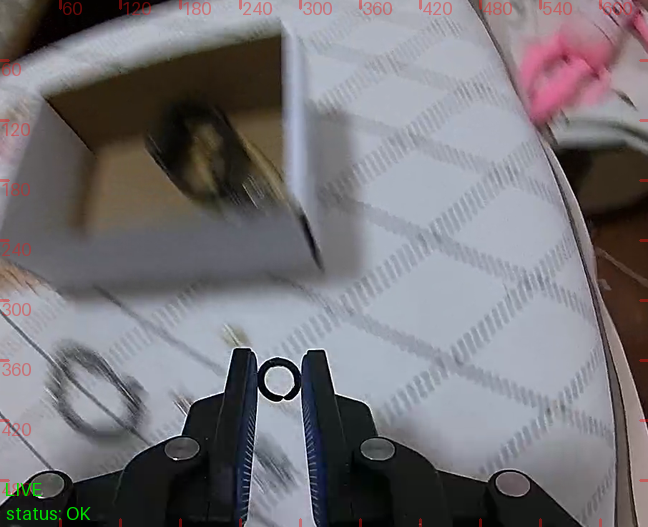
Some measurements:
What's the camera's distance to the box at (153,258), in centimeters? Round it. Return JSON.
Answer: {"result_cm": 21}
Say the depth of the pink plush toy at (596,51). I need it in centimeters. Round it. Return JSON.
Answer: {"result_cm": 54}
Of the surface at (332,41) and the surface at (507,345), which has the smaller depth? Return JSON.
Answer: {"result": "surface at (507,345)"}
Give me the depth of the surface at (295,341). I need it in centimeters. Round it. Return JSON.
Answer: {"result_cm": 22}
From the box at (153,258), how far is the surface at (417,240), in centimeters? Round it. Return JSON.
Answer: {"result_cm": 14}
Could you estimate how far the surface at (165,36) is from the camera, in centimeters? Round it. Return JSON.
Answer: {"result_cm": 33}
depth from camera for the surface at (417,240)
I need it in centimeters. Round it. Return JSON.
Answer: {"result_cm": 23}
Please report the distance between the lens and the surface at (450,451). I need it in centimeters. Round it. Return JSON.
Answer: {"result_cm": 19}
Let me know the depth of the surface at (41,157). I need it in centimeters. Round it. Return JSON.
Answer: {"result_cm": 23}
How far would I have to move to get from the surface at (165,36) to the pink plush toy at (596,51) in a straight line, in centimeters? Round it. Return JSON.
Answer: {"result_cm": 63}
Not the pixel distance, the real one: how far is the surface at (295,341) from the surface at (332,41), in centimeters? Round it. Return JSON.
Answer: {"result_cm": 22}
